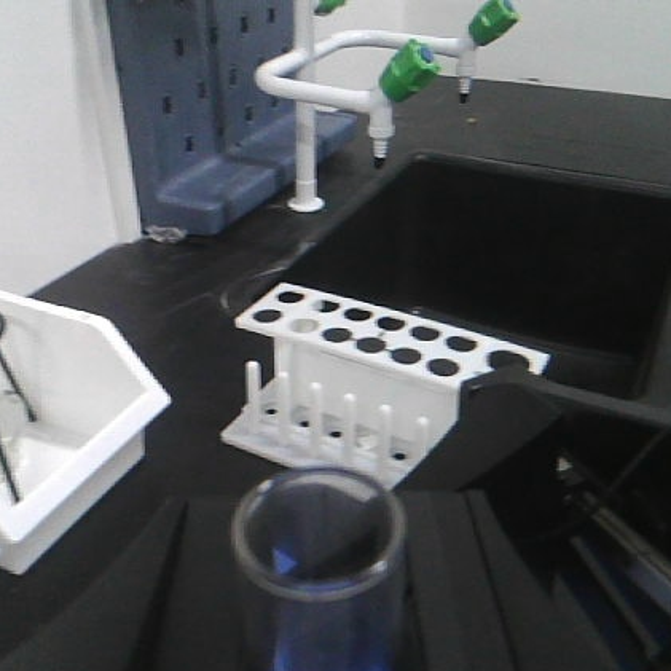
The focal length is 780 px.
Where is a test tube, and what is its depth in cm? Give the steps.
Position in the image: (317, 533)
Edges: (244, 616), (400, 616)
Apparent size = 400 - 244 = 156 px
Real size: about 1.8 cm
Depth = focal length * real size / apparent size = 780 * 1.8 / 156 = 9.0 cm
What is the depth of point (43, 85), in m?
0.785
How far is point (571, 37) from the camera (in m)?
1.413
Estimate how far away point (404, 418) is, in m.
0.551
